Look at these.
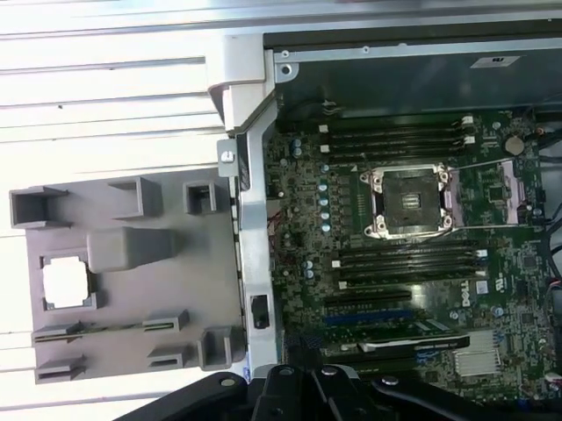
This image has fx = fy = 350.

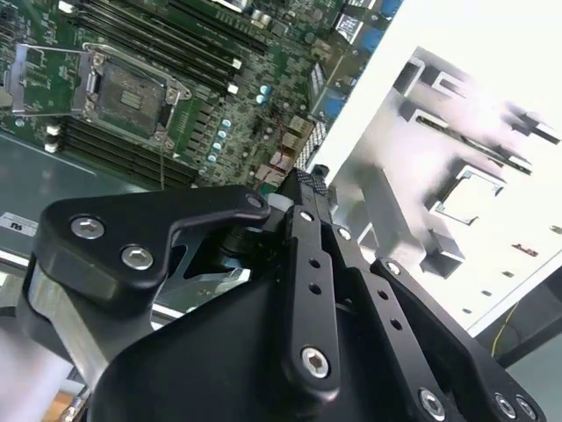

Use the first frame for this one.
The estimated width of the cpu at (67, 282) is 0.045 m.
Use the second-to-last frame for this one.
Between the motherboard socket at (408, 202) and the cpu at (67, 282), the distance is 0.356 m.
